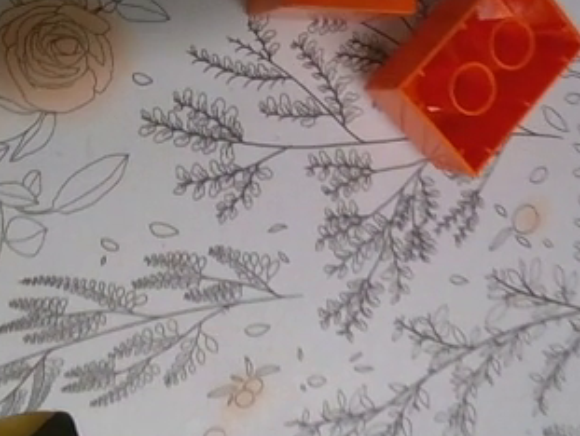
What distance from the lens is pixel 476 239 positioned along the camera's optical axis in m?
0.211

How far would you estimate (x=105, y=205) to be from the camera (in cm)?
17.5

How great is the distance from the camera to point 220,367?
0.192 m

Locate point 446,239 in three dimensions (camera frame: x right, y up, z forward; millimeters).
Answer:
(45, -6, 207)

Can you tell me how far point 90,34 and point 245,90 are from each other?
0.127 feet

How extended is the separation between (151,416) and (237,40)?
97 mm

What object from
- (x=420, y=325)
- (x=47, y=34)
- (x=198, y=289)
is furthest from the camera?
(x=420, y=325)

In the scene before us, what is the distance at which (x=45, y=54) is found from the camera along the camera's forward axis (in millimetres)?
165

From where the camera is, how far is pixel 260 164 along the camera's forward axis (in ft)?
0.608

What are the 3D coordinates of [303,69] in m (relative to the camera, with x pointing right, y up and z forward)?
(0.003, 0.038, 0.184)

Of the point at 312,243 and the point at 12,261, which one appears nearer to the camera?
the point at 12,261

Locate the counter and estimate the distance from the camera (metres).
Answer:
[278,345], 0.196 metres

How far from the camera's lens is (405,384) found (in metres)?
0.211

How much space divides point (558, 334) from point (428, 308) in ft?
0.162

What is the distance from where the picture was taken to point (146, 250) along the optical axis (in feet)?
0.591

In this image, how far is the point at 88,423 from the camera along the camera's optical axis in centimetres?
18.4

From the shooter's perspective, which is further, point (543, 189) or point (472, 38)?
point (543, 189)
